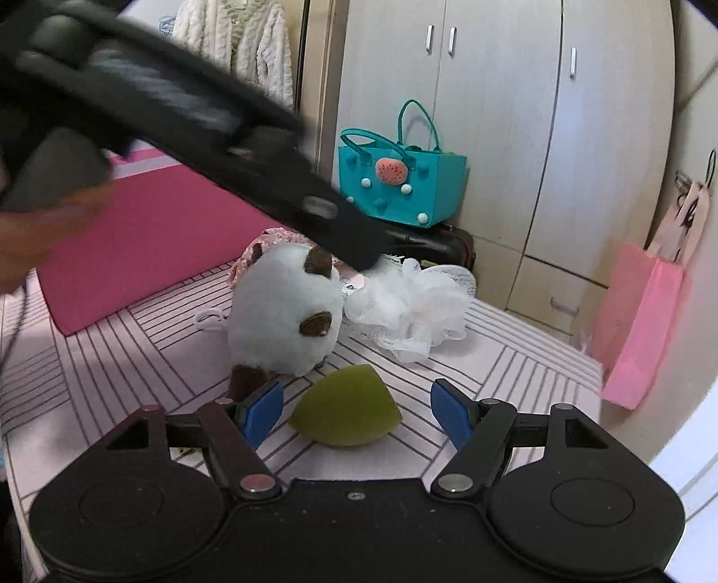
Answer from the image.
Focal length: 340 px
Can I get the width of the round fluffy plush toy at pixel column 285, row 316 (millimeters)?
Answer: 68
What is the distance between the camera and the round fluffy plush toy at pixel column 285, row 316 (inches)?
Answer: 6.9
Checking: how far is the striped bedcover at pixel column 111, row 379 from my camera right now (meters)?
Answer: 0.174
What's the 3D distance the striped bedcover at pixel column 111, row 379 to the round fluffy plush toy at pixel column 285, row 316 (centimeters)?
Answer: 13.1
